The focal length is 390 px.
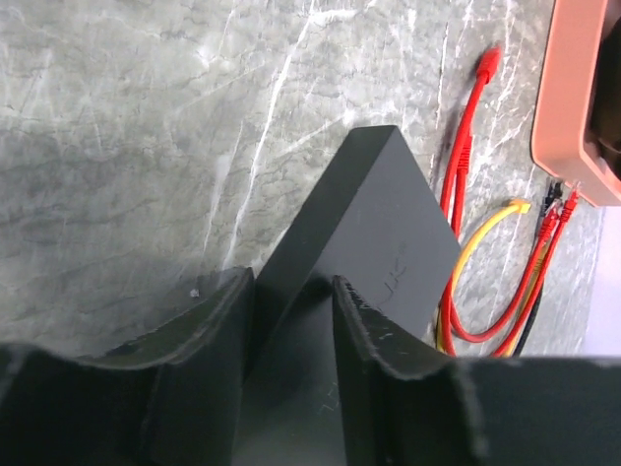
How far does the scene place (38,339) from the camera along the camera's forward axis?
4.24 inches

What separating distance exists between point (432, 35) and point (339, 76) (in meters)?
0.087

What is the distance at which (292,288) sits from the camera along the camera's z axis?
141 millimetres

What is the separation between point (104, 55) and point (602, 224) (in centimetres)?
77.2

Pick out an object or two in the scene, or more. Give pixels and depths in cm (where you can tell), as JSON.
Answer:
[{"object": "switch", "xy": [389, 225], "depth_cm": 17.1}, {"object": "yellow cable", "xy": [487, 230]}]

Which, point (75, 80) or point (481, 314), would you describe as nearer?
point (75, 80)

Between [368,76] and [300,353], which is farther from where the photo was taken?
[368,76]

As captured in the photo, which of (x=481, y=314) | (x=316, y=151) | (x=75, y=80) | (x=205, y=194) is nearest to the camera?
(x=75, y=80)

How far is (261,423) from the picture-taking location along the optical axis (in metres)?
0.134

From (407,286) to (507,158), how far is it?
20.0 centimetres

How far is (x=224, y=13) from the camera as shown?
134mm

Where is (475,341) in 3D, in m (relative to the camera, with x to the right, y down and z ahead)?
(0.135, 0.088, 0.312)

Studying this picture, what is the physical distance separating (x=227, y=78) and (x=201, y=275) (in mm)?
72

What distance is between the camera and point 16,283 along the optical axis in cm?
10.2

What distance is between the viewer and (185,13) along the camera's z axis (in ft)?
0.409

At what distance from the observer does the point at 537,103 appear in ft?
1.153

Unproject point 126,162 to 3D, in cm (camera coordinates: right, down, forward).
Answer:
(-5.7, -2.2, 11.8)

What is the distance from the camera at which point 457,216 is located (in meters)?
0.244
